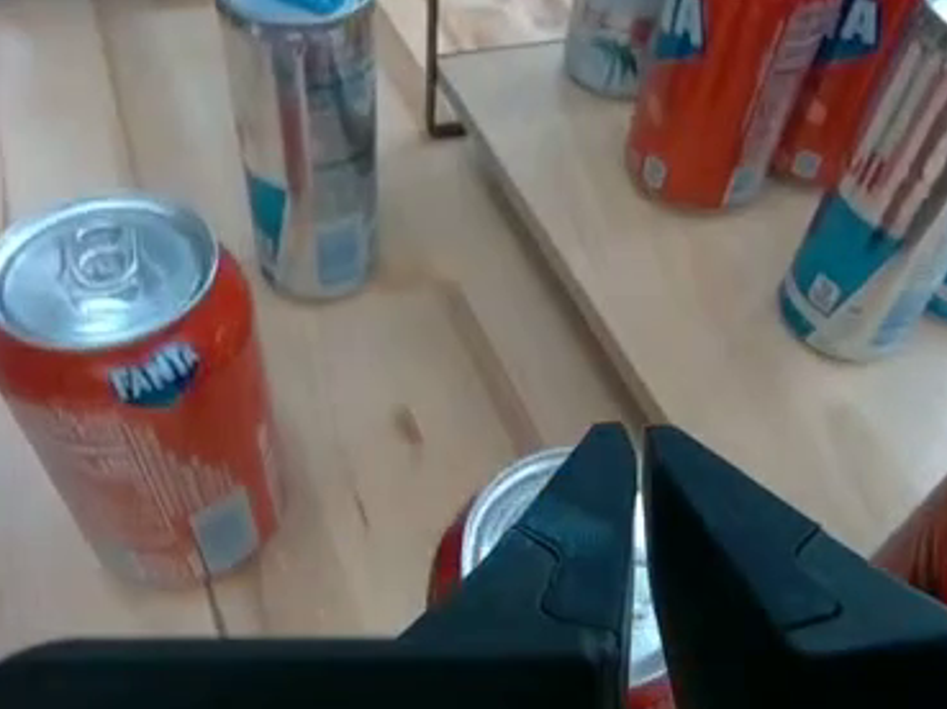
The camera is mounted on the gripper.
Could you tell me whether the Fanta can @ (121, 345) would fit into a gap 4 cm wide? no
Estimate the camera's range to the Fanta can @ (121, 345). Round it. Approximately 19 cm.
